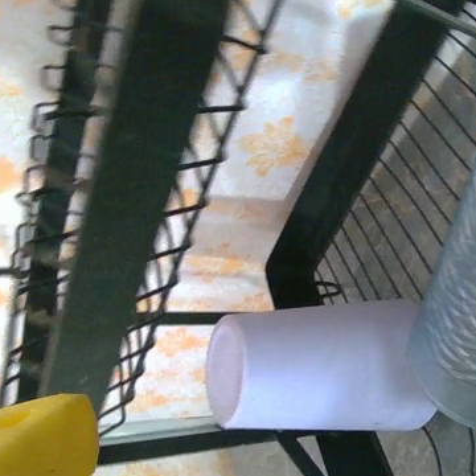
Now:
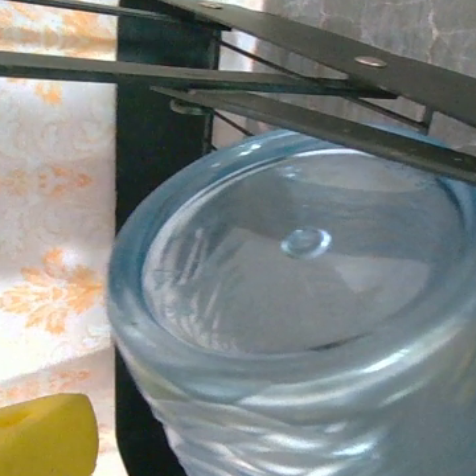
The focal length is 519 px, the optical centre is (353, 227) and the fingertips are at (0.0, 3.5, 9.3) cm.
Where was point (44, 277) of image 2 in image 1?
[275, 133]
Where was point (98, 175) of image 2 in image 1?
[342, 75]
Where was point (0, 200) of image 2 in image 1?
[281, 72]
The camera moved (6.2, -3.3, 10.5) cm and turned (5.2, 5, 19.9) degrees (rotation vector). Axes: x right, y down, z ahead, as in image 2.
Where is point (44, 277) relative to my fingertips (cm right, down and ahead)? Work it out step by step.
In image 1: (275, 133)
Lens distortion: small
Without the rotation = (275, 133) rotated by (-5.2, -5, -19.9) degrees = (210, 219)
Parallax in x = 210 − 44 = 166 px
Pixels from centre = 210 − 353 = -143 px
Depth = (focal length × move right − pixels from centre × move ahead) ÷ parallax = (519 × 6.2 − (-143) × 10.5) ÷ 166 = (3217.8 − (-1501.5)) ÷ 166 = 4719.3 ÷ 166 = 28.4 cm
Right of the camera ≈ -17.1 cm
Down from the camera ≈ 2.8 cm
From the fingertips = (right, down, depth) − fingertips = (-17.1, 2.8, 28.4) − (0.0, 3.5, 9.3) = (-17.1, -0.7, 19.1) cm
Between the fingers? no
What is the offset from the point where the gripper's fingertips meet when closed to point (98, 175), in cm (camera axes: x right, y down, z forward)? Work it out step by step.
In image 1: (342, 75)
Lens distortion: small
Without the rotation = (342, 75) rotated by (-5.2, -5, -19.9) degrees = (255, 143)
Parallax in x = 255 − 98 = 157 px
Pixels from centre = 255 − 353 = -98 px
Depth = (focal length × move right − pixels from centre × move ahead) ÷ parallax = (519 × 6.2 − (-98) × 10.5) ÷ 157 = (3217.8 − (-1029)) ÷ 157 = 4246.8 ÷ 157 = 27.0 cm
Right of the camera = (x − centre x) × depth ÷ focal length = (98 − 353) × 27.0 ÷ 519 = -13.3 cm
Down from the camera = (y − centre y) × depth ÷ focal length = (175 − 227) × 27.0 ÷ 519 = -2.7 cm
From the fingertips = (right, down, depth) − fingertips = (-13.3, -2.7, 27.0) − (0.0, 3.5, 9.3) = (-13.3, -6.2, 17.7) cm
Between the fingers? no
